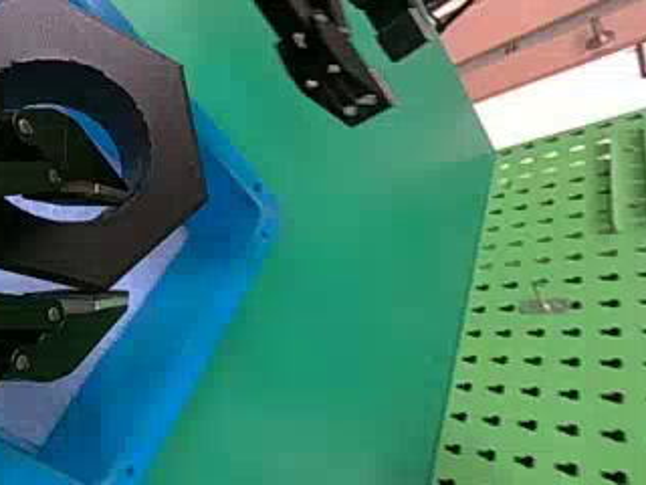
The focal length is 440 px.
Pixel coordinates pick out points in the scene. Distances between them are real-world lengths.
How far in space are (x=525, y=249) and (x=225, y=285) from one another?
69.1 centimetres

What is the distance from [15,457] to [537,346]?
68.4 centimetres

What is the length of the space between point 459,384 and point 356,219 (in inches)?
13.16

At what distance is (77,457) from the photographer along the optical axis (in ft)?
0.780

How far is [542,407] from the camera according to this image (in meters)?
0.615

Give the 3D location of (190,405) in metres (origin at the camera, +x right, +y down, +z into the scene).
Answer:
(-0.114, 0.140, 0.369)

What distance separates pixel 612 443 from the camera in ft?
1.771

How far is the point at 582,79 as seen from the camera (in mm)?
1282

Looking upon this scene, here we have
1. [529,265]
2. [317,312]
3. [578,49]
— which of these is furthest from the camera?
[578,49]

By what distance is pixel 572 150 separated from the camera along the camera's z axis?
0.946 meters

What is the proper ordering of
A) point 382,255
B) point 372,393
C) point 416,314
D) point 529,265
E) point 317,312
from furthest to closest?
1. point 529,265
2. point 416,314
3. point 382,255
4. point 372,393
5. point 317,312

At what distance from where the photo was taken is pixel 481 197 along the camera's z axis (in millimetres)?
954

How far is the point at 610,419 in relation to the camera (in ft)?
1.836

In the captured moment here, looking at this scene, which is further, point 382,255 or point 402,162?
point 402,162

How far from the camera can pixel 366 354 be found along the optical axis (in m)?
0.565

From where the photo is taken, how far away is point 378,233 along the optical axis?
634 millimetres

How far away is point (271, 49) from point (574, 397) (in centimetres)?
62.0

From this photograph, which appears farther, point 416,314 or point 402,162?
point 402,162

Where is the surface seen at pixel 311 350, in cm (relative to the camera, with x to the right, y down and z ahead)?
(-1.3, 12.2, 49.1)

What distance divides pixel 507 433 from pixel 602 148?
61.5 centimetres

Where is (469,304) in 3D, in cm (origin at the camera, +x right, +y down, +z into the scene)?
(26.7, 11.3, 80.7)

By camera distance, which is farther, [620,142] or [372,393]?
[620,142]

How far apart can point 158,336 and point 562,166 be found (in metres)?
0.892
